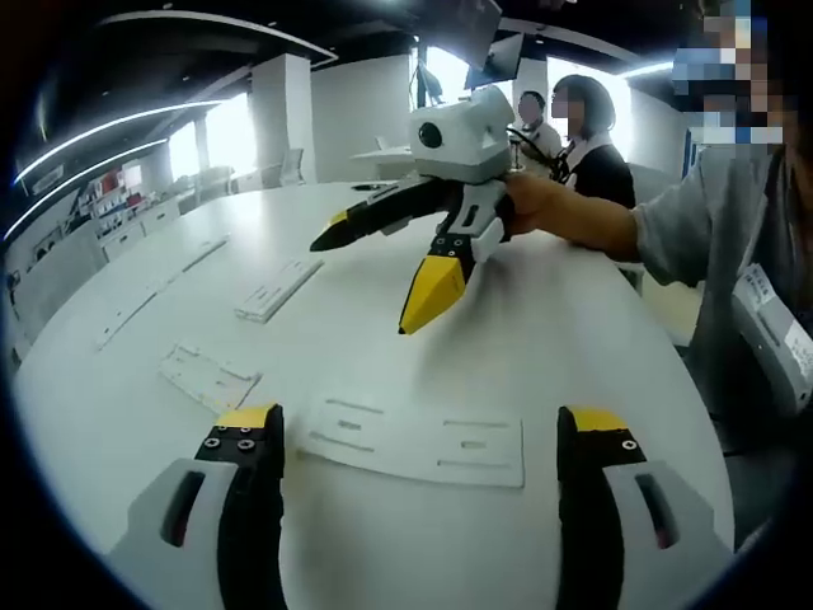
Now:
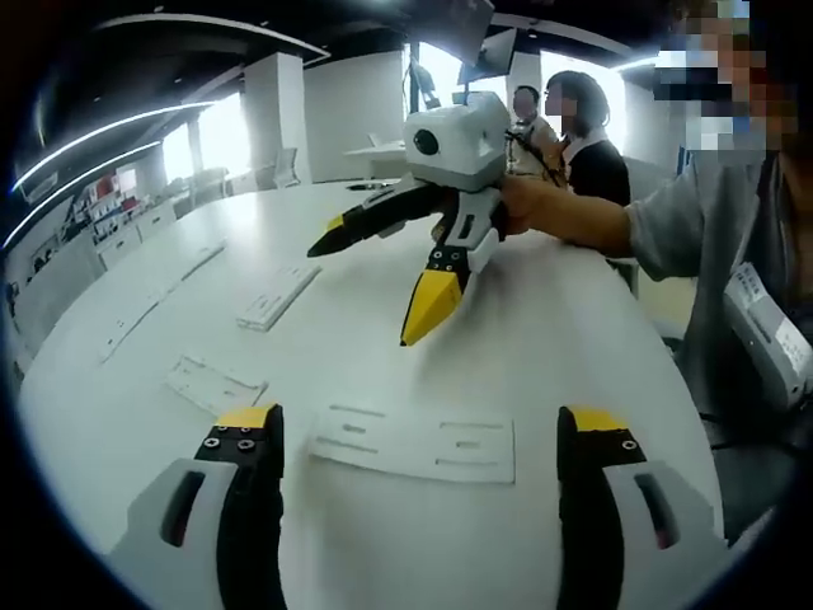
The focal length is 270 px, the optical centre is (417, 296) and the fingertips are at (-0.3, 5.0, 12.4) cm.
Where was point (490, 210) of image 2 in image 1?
[495, 201]
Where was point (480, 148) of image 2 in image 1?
[484, 140]
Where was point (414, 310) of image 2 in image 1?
[414, 296]
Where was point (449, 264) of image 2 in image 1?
[451, 250]
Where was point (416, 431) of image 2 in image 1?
[417, 430]
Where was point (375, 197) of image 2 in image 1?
[379, 193]
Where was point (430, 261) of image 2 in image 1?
[432, 247]
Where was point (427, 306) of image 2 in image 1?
[428, 292]
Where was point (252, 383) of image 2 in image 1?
[245, 374]
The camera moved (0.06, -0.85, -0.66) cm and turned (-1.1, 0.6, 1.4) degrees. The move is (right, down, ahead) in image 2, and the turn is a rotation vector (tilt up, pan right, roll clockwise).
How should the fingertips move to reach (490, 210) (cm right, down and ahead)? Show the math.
Match in image 1: (495, 201)
Lens distortion: too large to triangulate
Depth ≈ 18.8 cm
Right of the camera ≈ 5.4 cm
Down from the camera ≈ -6.4 cm
Offset = (right, down, depth) - fingertips = (5.4, -6.4, 18.8) - (-0.3, 5.0, 12.4) = (5.7, -11.4, 6.4) cm
If I closed now, would that point be between the fingertips? no
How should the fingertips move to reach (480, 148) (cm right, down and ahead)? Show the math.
Match in image 1: (484, 140)
Lens distortion: too large to triangulate
Depth ≈ 17.7 cm
Right of the camera ≈ 4.7 cm
Down from the camera ≈ -11.1 cm
Offset = (right, down, depth) - fingertips = (4.7, -11.1, 17.7) - (-0.3, 5.0, 12.4) = (5.0, -16.1, 5.3) cm
If I closed now, would that point be between the fingertips? no
